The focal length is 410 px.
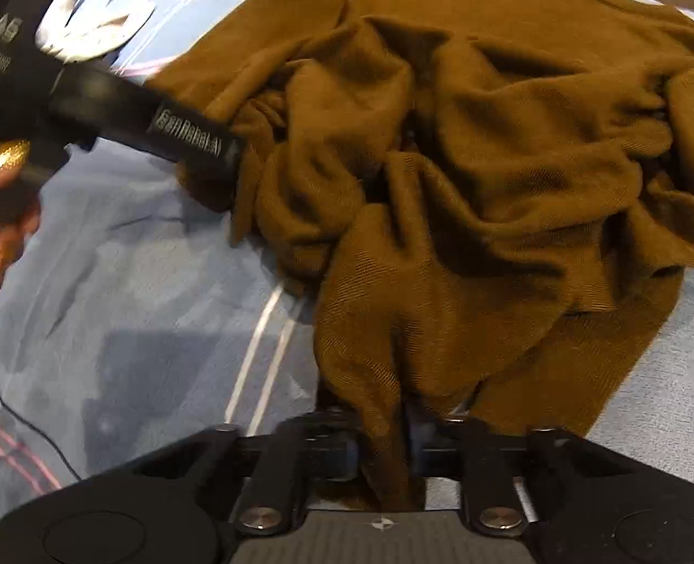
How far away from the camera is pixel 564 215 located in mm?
143

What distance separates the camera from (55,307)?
253mm

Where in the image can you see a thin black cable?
(25, 418)

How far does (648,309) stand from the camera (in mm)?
147

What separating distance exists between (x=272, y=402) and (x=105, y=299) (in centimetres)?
14.6

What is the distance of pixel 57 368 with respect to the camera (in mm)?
230

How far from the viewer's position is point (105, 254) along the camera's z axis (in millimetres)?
256

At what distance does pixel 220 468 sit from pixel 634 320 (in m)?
0.173

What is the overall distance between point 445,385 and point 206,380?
0.394 ft

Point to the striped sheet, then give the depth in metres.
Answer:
[135,298], 0.231 metres

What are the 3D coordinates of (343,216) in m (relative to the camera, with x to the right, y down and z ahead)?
(-0.002, -0.027, 0.169)

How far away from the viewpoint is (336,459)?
9.0 cm

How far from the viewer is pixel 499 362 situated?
0.146m

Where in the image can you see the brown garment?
(490,161)

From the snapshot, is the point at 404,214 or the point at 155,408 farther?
the point at 155,408

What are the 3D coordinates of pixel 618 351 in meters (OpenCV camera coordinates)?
(0.119, 0.030, 0.149)

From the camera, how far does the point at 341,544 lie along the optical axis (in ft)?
0.165

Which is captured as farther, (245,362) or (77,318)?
(77,318)

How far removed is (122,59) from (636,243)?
1.758 ft

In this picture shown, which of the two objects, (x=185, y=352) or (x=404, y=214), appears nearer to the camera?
(x=404, y=214)
